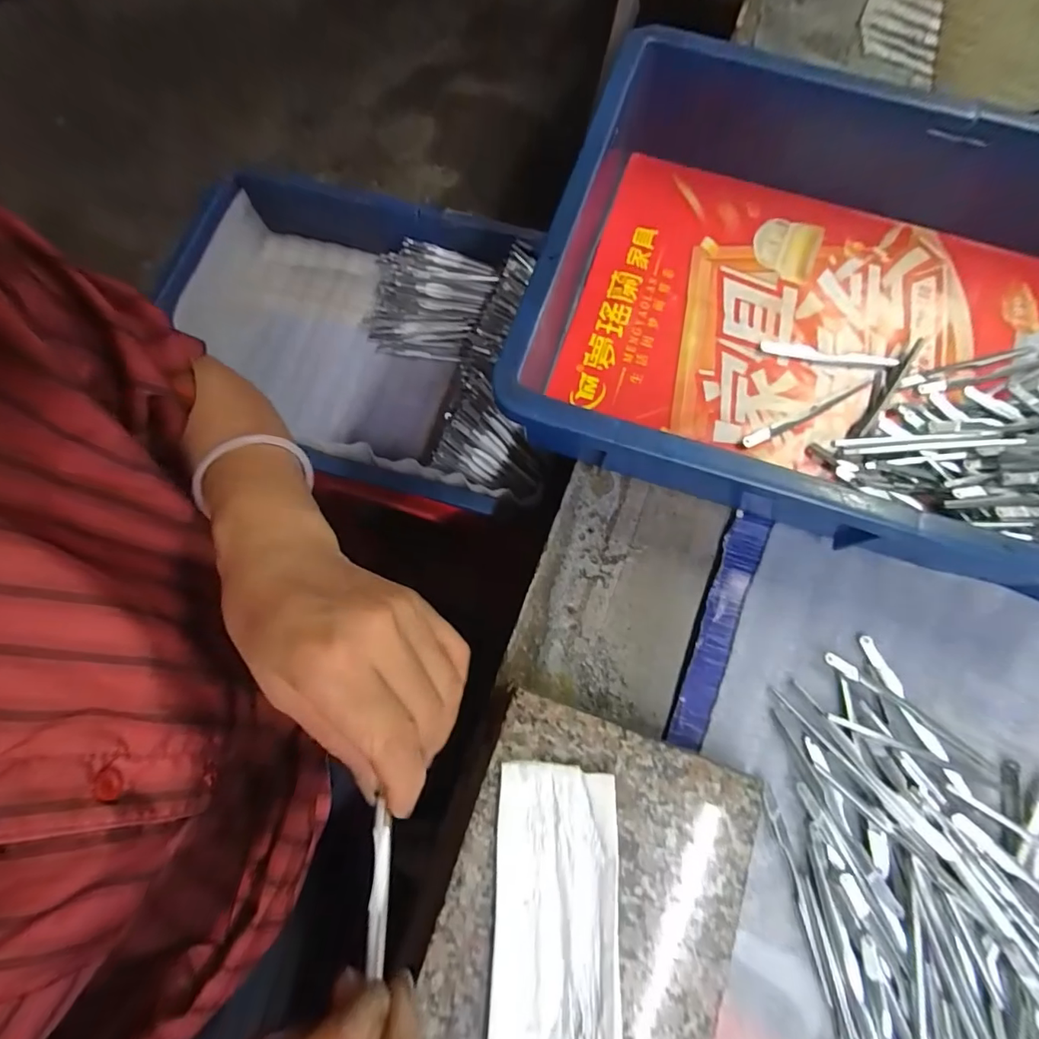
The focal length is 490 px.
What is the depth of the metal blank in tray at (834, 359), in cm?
33.1
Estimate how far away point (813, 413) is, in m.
0.322
